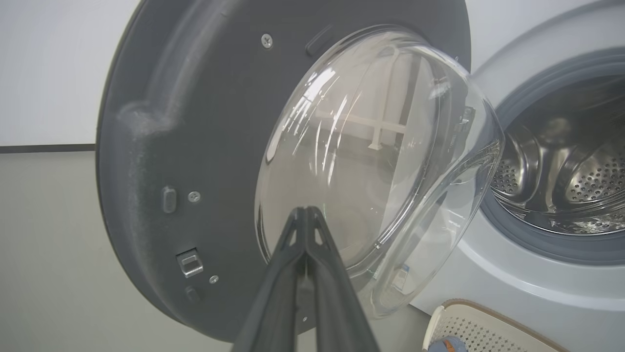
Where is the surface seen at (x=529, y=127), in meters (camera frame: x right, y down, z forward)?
(0.331, -0.068, 0.357)

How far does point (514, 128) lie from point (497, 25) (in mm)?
151

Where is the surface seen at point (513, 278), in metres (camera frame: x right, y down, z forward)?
(0.371, 0.195, 0.430)

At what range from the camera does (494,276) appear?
450 mm

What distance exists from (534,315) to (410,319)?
0.786 ft

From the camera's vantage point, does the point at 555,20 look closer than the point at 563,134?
Yes

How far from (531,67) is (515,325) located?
0.459 metres

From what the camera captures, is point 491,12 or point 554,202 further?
point 554,202

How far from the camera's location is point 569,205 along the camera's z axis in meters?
0.374

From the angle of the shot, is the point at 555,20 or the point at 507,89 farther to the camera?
the point at 507,89

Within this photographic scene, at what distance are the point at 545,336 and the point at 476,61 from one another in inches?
19.91

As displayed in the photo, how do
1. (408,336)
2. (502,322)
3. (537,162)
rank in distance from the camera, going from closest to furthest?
(537,162) < (502,322) < (408,336)

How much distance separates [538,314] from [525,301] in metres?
0.030

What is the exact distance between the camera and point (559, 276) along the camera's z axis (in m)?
0.388

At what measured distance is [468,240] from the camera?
18.04 inches

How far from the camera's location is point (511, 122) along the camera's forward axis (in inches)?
13.95

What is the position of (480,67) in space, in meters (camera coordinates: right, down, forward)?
(0.253, -0.157, 0.353)

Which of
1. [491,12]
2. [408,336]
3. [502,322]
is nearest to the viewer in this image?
[491,12]

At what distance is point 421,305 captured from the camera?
58.1cm

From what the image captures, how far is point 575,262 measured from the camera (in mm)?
372

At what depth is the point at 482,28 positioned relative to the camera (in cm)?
33.8

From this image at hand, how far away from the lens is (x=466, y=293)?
1.635ft

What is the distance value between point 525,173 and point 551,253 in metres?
0.144
